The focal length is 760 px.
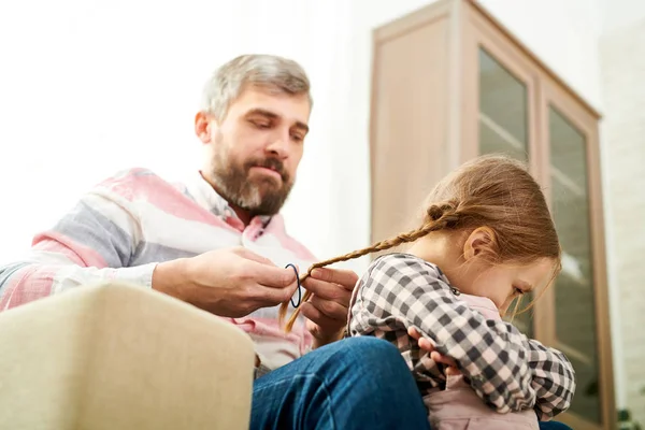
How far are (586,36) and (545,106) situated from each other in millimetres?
1189

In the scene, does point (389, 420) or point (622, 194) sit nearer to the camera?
point (389, 420)

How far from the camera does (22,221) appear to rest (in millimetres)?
1587

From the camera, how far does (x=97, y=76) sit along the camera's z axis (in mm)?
1790

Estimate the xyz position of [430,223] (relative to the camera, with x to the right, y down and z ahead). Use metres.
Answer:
(0.16, 0.01, 1.13)

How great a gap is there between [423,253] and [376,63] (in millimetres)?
1655

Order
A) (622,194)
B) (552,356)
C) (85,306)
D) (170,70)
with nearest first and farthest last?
(85,306) → (552,356) → (170,70) → (622,194)

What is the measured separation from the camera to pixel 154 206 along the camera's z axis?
1.42m

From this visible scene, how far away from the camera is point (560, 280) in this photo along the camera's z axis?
112 inches

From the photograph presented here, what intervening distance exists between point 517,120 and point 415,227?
171 cm

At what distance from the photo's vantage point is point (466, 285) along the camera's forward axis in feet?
3.65

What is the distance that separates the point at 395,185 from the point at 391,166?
0.07 m

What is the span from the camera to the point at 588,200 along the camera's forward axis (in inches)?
126

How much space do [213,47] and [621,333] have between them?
2.47 metres

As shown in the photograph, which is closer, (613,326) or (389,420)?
(389,420)

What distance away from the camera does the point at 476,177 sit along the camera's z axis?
1.16 metres

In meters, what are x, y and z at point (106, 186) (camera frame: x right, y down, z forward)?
(-0.40, -0.05, 1.41)

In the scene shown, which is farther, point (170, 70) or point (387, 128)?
point (387, 128)

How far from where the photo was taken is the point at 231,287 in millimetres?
1090

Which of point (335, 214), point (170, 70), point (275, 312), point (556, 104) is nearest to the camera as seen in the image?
point (275, 312)

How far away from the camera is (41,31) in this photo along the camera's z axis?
171 cm

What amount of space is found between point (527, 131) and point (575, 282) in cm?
64

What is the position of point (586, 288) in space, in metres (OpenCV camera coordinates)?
(1.06, 0.30, 3.04)
